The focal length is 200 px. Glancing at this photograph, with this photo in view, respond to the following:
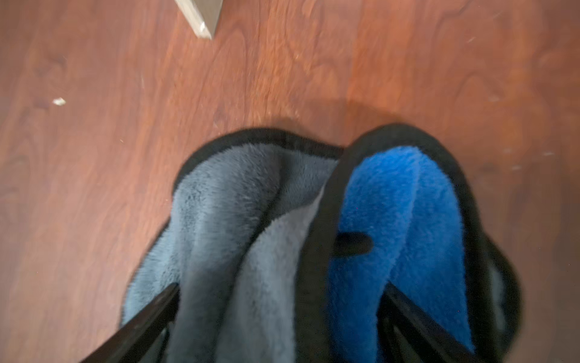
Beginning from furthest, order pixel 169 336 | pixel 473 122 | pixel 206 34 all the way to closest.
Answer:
pixel 206 34 > pixel 473 122 > pixel 169 336

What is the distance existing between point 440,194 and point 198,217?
109 mm

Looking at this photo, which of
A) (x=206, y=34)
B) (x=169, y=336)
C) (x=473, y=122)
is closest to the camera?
(x=169, y=336)

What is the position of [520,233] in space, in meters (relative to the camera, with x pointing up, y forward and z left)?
(-0.026, 0.106, -0.124)

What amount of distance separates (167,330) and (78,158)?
5.16 inches

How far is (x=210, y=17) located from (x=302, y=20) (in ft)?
0.198

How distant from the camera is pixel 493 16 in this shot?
0.398 feet

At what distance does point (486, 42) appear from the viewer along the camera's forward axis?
0.393 ft

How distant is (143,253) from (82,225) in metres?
0.048

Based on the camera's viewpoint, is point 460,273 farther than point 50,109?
No

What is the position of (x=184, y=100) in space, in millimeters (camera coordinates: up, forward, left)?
(49, 136, 65)

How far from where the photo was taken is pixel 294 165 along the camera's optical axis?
4.41 inches

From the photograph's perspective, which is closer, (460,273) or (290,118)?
(460,273)

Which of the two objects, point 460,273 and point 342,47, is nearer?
point 460,273

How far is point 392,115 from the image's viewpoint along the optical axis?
0.395ft

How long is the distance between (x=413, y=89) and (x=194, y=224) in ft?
0.455

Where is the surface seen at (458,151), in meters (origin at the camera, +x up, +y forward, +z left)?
(0.014, 0.114, -0.099)

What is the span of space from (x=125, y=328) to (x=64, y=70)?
0.604ft

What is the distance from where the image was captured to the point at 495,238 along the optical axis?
106mm

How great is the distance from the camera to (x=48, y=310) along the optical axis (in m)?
0.128

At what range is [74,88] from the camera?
0.147 metres

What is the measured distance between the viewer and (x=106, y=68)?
0.146 metres

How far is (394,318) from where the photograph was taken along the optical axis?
3.10 inches
